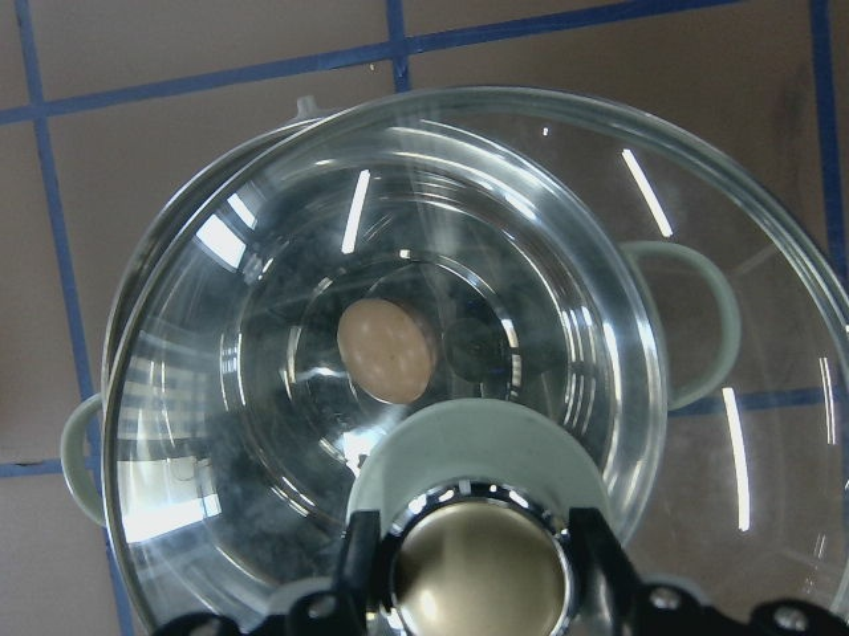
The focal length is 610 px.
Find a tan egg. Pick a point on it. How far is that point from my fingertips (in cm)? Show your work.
Where the fingertips would meet: pixel (474, 544), depth ≈ 16.0 cm
Tan egg: pixel (385, 347), depth ≈ 30.0 cm
Ahead = object depth - fingertip depth = 30.0 - 16.0 = 14.0 cm
Right of the fingertips ≈ -3.4 cm
Down from the fingertips ≈ -4.3 cm
Total distance = √(ahead² + right² + down²) = √(14.0² + (-3.4)² + (-4.3)²) = 15.0 cm
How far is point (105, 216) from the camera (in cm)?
40.4
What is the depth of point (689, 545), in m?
0.38
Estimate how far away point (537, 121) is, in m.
0.19
